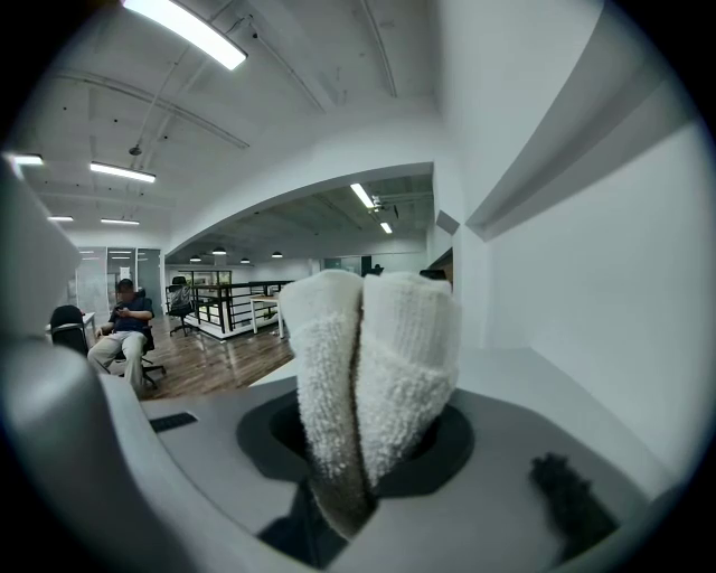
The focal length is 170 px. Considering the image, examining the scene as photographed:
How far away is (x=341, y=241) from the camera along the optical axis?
5578 millimetres

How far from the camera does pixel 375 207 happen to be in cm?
384.0

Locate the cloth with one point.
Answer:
(369,370)

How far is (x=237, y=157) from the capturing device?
7.047 ft

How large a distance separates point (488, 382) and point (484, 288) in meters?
0.930

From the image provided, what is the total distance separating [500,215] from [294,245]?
527.2cm

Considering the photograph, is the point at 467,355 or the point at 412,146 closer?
the point at 467,355

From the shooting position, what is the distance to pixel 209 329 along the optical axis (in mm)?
2803

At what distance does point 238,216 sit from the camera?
91.04 inches

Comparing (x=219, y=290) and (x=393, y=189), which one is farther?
(x=393, y=189)

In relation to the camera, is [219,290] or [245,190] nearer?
[245,190]

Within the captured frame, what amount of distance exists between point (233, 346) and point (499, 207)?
364.1cm

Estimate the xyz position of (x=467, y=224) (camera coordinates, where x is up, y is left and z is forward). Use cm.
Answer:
(49.5, -82.0, 112.5)

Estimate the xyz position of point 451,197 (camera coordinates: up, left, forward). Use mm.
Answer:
(739, -736, 1170)

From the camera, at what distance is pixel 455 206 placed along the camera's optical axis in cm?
116.2

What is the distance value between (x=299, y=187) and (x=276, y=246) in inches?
145.70

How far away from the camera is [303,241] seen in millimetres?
5188

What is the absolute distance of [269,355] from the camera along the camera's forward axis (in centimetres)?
216.1
